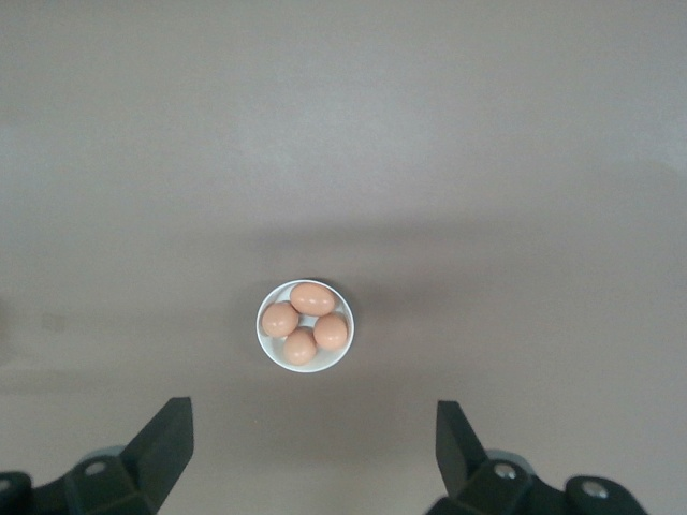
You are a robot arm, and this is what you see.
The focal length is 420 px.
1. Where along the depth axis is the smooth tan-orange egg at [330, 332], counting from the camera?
50.8 centimeters
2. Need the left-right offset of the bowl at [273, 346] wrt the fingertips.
left 7.8 centimeters
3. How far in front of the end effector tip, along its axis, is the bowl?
35.6 centimeters
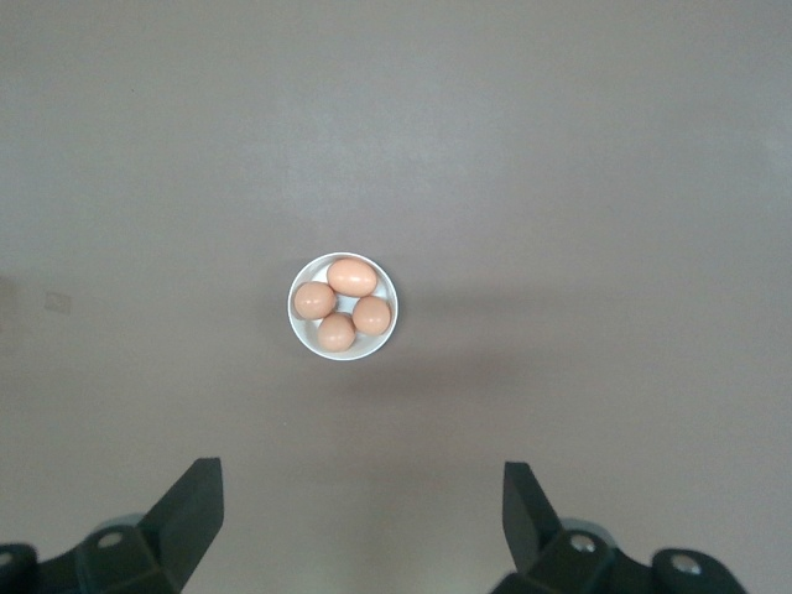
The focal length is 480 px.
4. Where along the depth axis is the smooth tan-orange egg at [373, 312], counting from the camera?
52.0 centimeters
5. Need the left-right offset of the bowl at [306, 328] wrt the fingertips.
left 9.0 centimeters
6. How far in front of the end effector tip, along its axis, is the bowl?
37.6 centimeters
